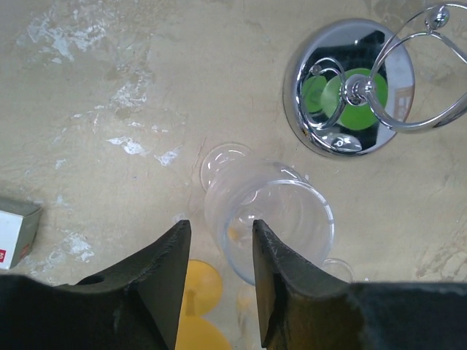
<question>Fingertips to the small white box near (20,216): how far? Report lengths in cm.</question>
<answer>21.9 cm.</answer>
